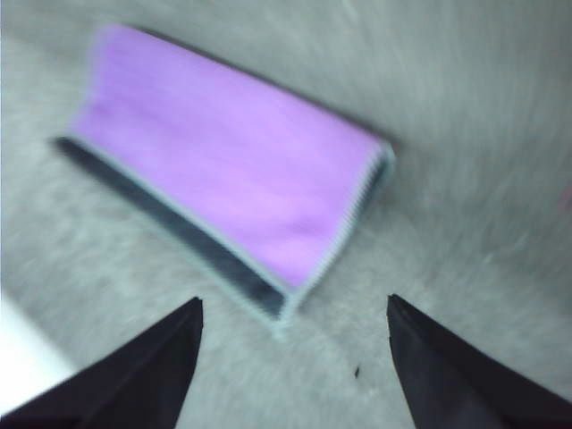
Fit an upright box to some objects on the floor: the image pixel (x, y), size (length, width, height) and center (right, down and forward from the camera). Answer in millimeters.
1. purple cloth pouch: [268, 184]; [237, 114, 20]; [-59, -44, 266] mm

